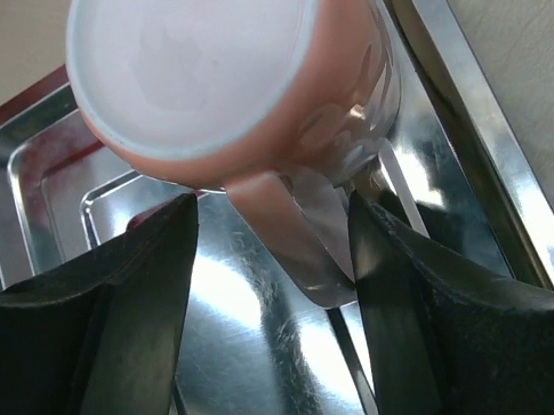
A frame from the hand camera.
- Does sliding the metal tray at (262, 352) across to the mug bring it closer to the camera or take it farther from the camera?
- Closer
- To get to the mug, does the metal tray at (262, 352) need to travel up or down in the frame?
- Up
